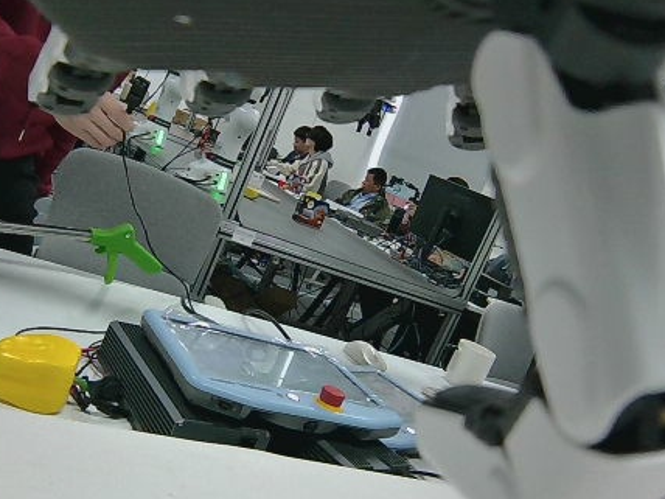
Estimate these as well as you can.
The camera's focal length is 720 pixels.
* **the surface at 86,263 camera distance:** 1.32 metres.
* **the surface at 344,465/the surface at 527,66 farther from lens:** The surface at 344,465.
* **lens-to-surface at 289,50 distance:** 0.10 metres.
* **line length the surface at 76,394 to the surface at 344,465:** 0.31 metres.
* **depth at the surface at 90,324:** 1.02 metres.
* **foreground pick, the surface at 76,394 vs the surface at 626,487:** The surface at 626,487.
